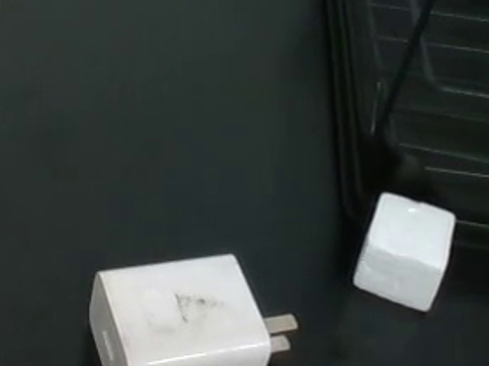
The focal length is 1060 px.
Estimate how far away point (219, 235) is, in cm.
45.3
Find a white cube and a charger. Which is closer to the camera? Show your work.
White cube: pixel (405, 251), depth ≈ 42.3 cm
Charger: pixel (181, 330), depth ≈ 37.4 cm
Depths: 37.4 < 42.3
Closer to the camera: charger
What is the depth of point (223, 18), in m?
0.588
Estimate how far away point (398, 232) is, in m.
0.429
